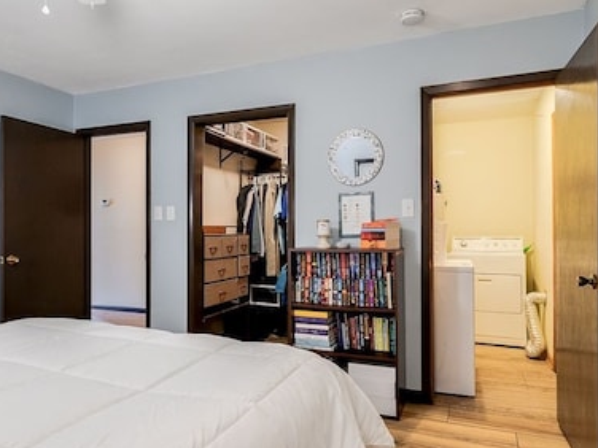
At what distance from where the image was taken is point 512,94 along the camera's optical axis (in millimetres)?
3720

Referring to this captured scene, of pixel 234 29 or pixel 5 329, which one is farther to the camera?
pixel 234 29

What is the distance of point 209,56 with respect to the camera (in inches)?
119

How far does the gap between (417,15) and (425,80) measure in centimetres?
43

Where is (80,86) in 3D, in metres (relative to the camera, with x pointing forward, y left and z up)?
(3.64, 1.92, 1.20)

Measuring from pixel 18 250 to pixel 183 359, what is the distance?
8.58ft

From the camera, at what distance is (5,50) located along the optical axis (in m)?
2.88

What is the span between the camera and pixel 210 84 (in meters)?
3.32

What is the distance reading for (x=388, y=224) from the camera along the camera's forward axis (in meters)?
2.60

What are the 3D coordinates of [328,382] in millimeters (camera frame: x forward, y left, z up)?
(1277, -93, -500)

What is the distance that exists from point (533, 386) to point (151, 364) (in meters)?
2.80

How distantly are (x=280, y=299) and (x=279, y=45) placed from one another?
92.9 inches

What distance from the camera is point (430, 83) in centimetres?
270

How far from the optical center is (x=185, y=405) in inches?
38.4

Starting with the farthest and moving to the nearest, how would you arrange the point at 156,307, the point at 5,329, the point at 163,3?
the point at 156,307 → the point at 163,3 → the point at 5,329

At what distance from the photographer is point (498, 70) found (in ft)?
8.37

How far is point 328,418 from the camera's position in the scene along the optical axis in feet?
3.81

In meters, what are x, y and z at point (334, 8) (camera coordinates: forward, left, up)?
(2.37, -0.21, 1.23)

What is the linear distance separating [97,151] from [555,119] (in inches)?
203

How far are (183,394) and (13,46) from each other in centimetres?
294

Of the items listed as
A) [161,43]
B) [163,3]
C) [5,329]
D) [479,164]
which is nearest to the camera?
[5,329]

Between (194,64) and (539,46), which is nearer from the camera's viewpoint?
(539,46)
